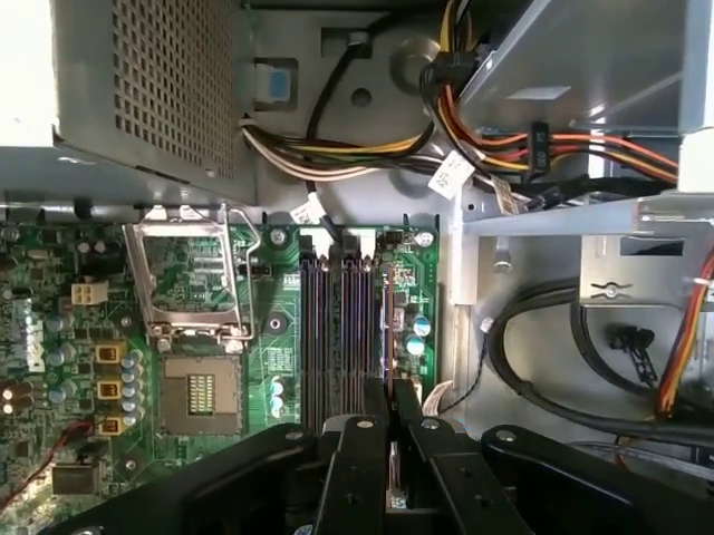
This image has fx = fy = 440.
- Give me the depth of the surface at 468,339. Measure in cm.
- 23.7 centimetres
- Compared with the surface at 114,41, is the surface at 5,338 closer to the camera? Answer yes or no.
- no
- What's the 3D distance the surface at 468,339 to the surface at 5,338 in cm?
- 23.8 centimetres
